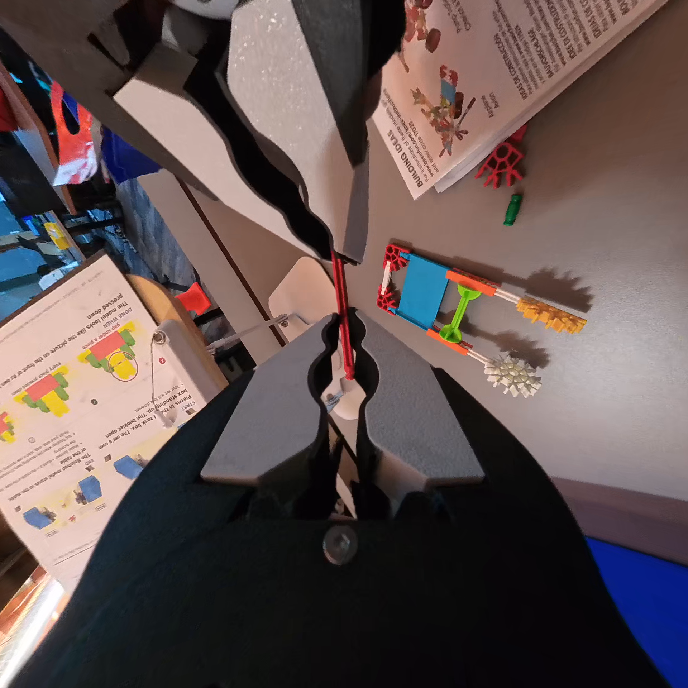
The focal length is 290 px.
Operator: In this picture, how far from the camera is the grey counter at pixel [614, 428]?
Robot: approximately 0.202 m
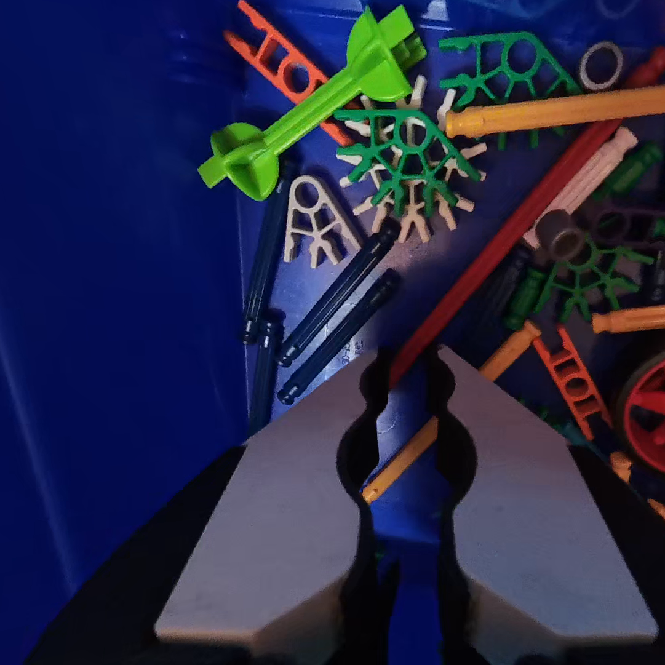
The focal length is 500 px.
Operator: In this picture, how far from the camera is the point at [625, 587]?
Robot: approximately 0.058 m
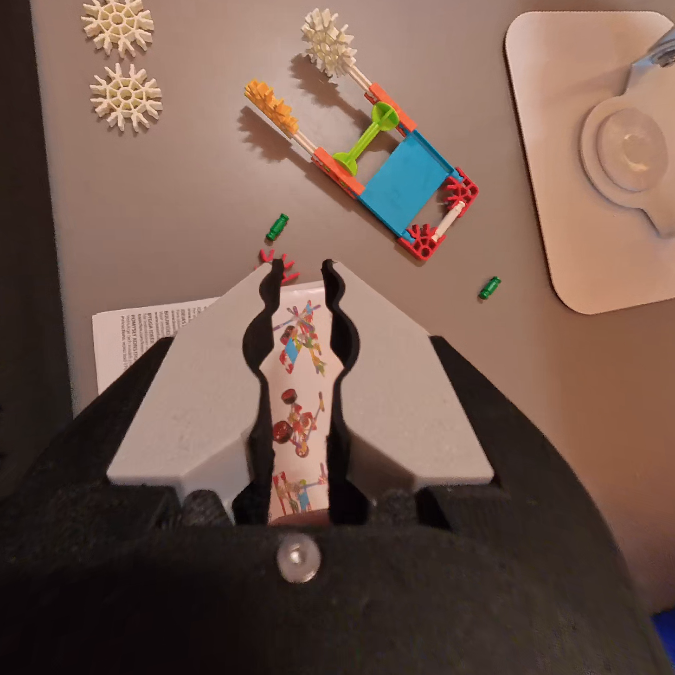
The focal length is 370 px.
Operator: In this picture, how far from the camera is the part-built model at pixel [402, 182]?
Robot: approximately 0.237 m
